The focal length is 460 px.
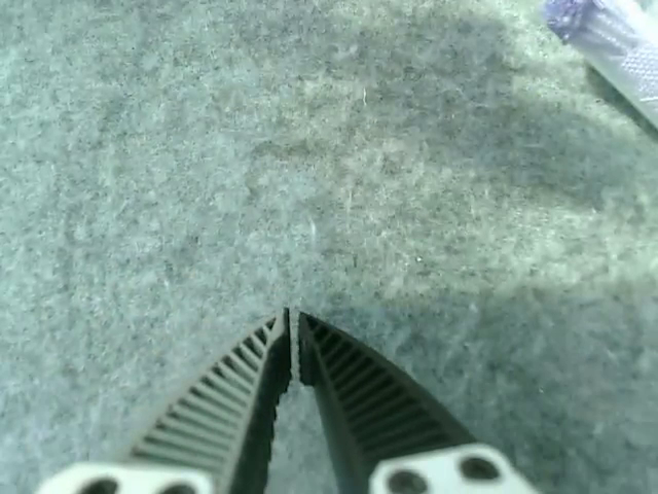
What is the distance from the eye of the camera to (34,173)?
179mm

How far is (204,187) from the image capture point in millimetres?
170

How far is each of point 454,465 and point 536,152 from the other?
122 millimetres

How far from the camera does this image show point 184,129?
0.18 m

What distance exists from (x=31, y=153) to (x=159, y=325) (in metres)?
0.09

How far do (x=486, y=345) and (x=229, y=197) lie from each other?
0.10 meters

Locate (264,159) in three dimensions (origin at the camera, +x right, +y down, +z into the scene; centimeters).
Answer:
(-2.3, -3.2, 17.1)

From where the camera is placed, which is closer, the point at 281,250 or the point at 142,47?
the point at 281,250

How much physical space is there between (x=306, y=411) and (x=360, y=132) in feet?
0.32

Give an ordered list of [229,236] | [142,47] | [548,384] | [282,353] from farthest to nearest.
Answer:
1. [142,47]
2. [229,236]
3. [548,384]
4. [282,353]

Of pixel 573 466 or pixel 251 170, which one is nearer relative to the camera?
pixel 573 466

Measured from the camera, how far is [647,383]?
13.8 centimetres

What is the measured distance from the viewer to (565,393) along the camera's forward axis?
140 millimetres

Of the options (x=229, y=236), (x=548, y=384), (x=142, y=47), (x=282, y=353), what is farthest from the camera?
(x=142, y=47)

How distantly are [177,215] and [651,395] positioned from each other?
0.16 metres

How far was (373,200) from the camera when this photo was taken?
0.16m

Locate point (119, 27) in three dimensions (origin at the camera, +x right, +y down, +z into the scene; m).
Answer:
(-0.086, -0.091, 0.193)

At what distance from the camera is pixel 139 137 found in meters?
0.18

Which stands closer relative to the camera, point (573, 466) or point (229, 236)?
point (573, 466)

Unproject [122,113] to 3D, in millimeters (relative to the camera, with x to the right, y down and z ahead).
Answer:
(-80, -52, 182)

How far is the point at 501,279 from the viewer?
0.15 m

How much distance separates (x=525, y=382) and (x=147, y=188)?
145 millimetres

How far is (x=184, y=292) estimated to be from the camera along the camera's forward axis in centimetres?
16.1
